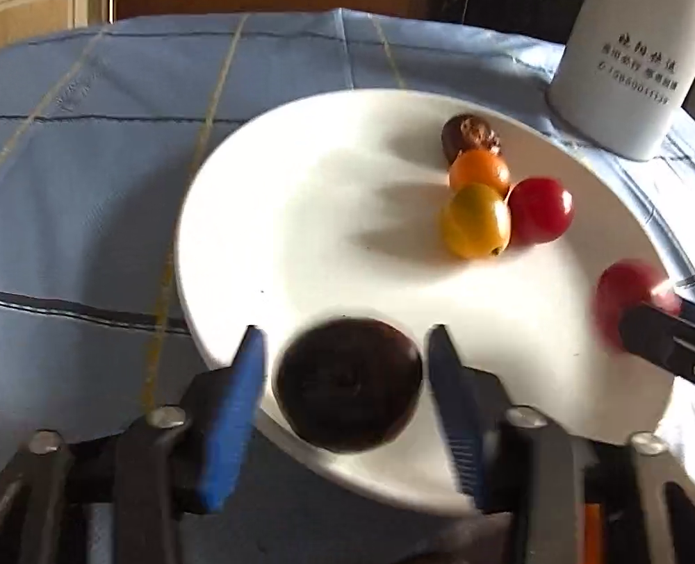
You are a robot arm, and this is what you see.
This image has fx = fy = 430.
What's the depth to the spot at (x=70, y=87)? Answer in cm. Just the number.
28.4
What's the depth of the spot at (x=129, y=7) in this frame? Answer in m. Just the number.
0.772
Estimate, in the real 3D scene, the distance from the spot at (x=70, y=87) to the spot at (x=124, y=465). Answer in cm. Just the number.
35.7
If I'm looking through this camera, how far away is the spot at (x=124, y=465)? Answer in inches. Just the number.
2.5
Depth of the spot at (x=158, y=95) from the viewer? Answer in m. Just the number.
0.290
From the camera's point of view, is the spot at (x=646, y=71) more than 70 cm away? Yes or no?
No
